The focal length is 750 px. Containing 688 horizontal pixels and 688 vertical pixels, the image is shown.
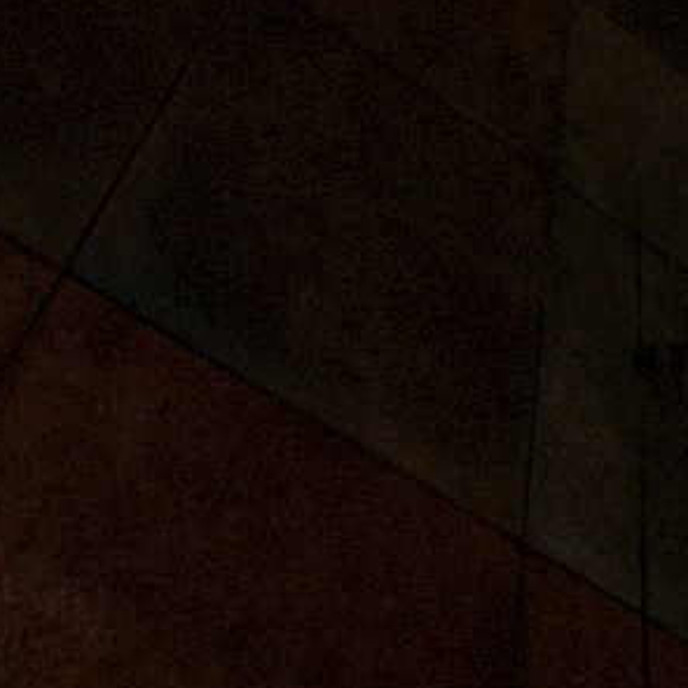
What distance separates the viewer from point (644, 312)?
3228 millimetres

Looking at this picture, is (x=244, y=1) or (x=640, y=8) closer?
(x=244, y=1)

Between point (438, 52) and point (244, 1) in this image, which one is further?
point (438, 52)

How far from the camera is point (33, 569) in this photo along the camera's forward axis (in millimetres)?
1612

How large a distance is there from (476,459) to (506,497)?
14cm

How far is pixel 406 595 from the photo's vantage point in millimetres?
2142

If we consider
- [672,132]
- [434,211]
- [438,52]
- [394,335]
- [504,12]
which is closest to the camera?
[394,335]

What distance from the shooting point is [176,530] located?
1.83 metres

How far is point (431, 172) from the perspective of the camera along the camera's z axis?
2816 mm

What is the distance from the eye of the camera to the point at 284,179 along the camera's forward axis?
239 cm

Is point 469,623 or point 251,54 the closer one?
point 469,623

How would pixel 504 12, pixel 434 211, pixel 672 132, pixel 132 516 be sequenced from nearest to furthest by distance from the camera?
pixel 132 516 < pixel 434 211 < pixel 504 12 < pixel 672 132

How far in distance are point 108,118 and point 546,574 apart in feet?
6.01

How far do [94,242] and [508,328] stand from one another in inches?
58.1

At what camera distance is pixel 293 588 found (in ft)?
6.43

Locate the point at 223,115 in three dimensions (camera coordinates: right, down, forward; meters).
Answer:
(-0.39, -0.75, 2.33)

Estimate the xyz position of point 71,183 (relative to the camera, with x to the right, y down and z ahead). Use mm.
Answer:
(-752, -440, 1931)

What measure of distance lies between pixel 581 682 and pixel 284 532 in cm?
96

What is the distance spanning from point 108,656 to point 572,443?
1.64 metres

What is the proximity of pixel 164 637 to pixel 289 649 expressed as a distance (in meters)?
0.31

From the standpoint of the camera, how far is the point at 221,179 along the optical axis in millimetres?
2237

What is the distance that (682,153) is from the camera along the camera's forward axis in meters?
3.94

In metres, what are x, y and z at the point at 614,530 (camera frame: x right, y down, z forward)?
(0.80, 0.54, 2.68)
